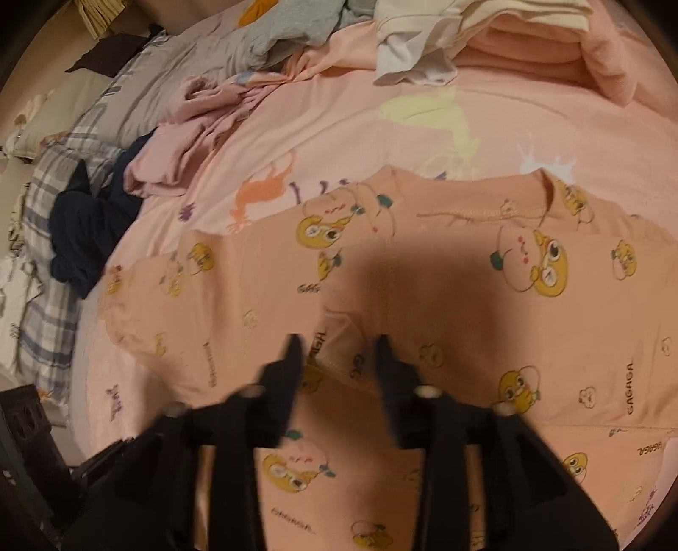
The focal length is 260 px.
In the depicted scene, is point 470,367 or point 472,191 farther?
point 472,191

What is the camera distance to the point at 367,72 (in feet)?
0.72

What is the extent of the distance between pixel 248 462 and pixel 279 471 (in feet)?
0.37

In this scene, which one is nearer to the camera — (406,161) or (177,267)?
(406,161)

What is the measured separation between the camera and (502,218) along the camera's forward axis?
0.418 ft

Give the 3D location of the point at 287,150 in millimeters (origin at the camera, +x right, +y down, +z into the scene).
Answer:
(-44, -104, 192)

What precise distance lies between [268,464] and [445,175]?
0.721ft

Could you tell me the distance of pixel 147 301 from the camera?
226 millimetres

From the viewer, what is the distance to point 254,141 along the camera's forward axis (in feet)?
0.80

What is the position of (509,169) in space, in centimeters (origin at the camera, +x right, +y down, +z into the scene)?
(11.0, -7.1, 13.3)

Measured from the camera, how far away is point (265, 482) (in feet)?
0.42

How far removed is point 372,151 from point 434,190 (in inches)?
2.18

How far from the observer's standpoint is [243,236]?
0.20 m

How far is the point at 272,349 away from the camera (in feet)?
0.52

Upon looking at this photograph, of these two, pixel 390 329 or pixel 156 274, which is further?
pixel 156 274

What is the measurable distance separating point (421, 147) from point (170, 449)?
205mm

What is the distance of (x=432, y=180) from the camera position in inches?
5.93
